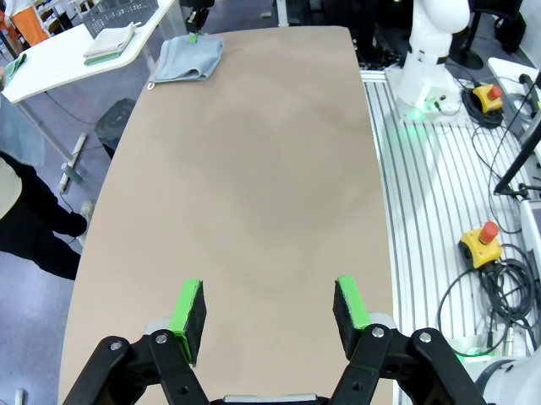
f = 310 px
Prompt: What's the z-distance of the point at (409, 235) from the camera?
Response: Roughly 63.6 centimetres.

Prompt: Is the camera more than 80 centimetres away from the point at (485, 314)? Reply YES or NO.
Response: NO

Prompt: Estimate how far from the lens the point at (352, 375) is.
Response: Depth: 8.0 centimetres.

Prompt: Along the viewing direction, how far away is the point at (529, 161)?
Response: 66.6 centimetres or so.

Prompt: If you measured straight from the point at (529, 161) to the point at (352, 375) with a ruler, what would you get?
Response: Approximately 97.1 centimetres.

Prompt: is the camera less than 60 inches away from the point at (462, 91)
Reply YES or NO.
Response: YES

